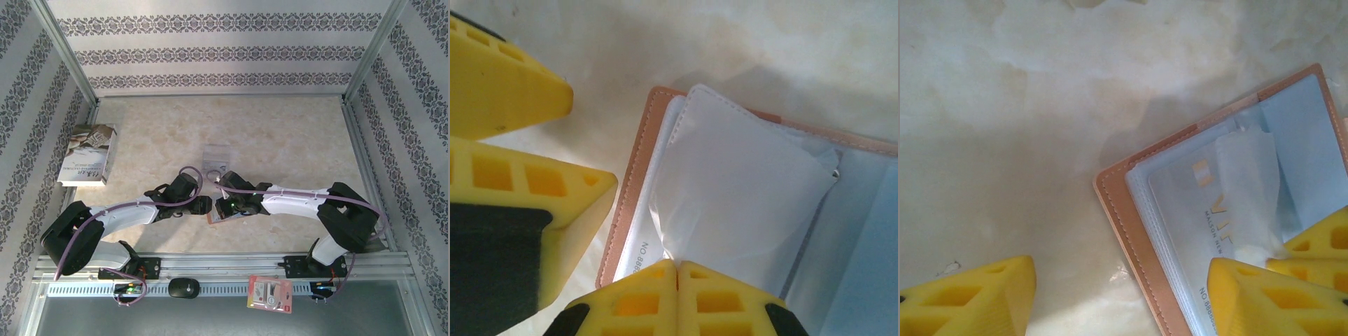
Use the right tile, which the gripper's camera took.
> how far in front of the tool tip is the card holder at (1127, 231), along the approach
~27 mm
